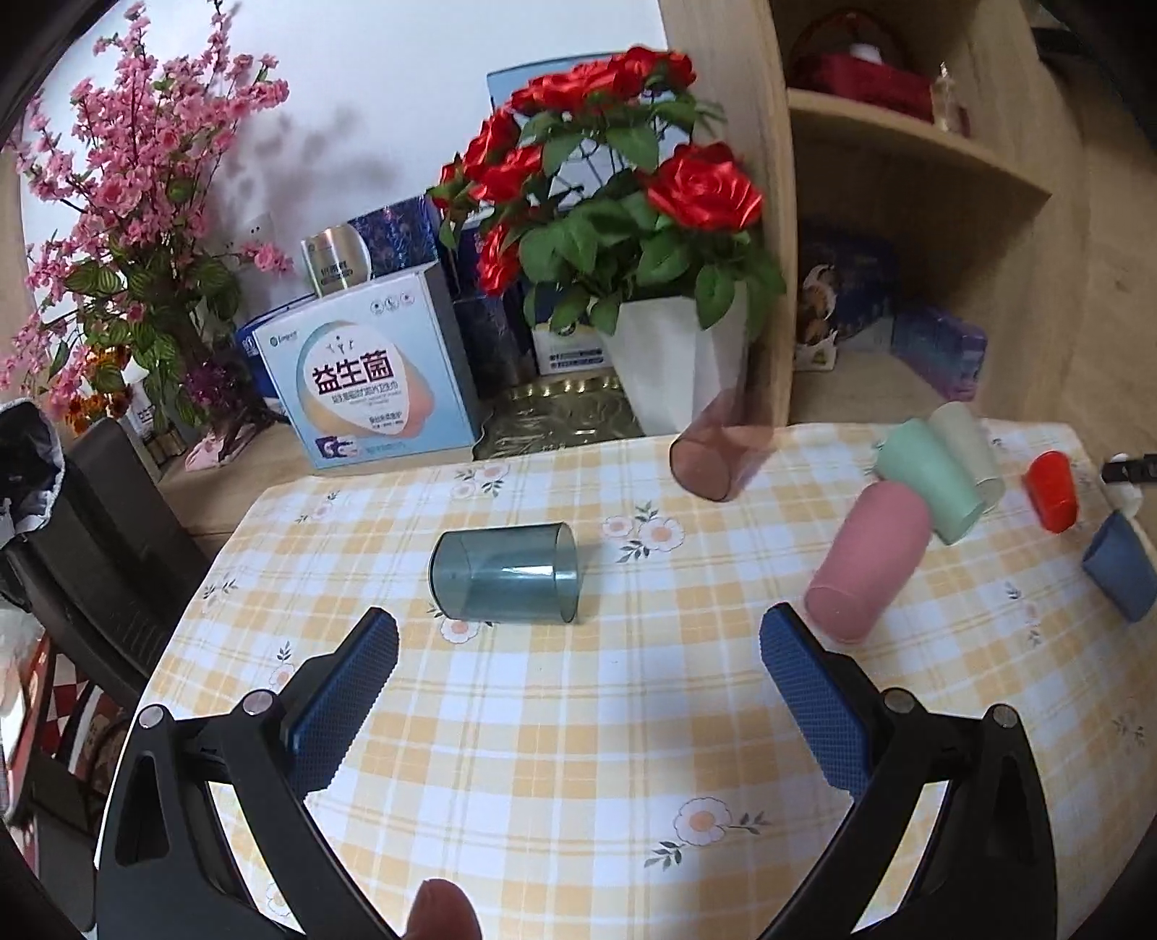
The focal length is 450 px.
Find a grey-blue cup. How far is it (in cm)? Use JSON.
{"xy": [515, 573], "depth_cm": 27.5}
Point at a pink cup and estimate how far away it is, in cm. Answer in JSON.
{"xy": [881, 540], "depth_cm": 24.1}
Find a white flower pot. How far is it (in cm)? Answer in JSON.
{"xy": [672, 366], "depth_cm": 40.3}
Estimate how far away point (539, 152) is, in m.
0.252
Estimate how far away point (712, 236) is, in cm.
29.8
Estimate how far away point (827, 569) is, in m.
0.250
